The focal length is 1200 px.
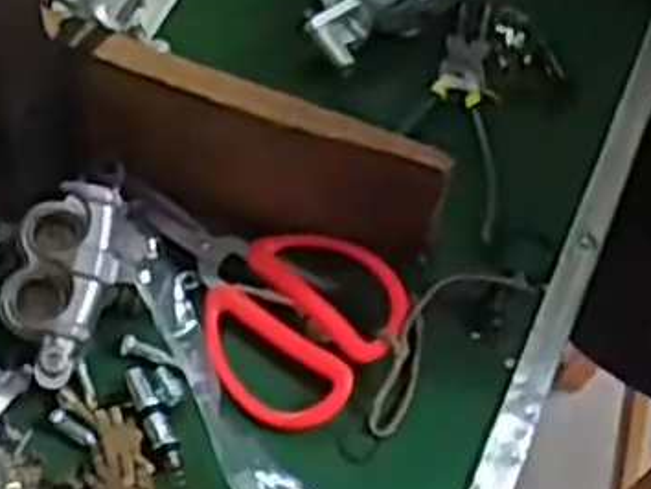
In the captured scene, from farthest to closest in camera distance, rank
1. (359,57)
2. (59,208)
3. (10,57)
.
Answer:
(359,57), (59,208), (10,57)

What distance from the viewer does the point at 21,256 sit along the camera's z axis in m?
0.549

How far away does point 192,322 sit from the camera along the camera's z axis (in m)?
0.564

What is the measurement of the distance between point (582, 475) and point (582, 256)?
808 millimetres

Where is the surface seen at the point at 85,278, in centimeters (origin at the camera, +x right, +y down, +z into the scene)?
(-10.5, 1.5, 52.0)

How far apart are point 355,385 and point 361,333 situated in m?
0.024

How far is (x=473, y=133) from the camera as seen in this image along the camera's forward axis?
643mm

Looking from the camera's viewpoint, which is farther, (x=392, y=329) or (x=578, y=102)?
(x=578, y=102)

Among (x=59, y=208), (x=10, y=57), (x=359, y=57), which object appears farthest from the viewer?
(x=359, y=57)

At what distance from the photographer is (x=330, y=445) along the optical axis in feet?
1.814

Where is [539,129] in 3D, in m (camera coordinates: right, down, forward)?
(0.115, -0.062, 0.654)

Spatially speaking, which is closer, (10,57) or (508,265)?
(10,57)

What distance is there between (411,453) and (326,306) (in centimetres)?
7.9

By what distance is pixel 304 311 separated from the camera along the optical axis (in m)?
0.570

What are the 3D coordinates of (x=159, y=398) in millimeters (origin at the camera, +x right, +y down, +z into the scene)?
(-77, 71, 549)

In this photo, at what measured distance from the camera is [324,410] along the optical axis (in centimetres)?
55.0

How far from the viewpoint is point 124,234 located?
0.585 meters

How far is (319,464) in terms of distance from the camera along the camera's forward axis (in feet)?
1.799

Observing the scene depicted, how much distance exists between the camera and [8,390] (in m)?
0.540

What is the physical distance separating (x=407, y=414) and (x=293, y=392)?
0.055 meters

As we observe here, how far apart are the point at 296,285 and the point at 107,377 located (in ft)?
0.330

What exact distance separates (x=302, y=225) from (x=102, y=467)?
15.0 centimetres
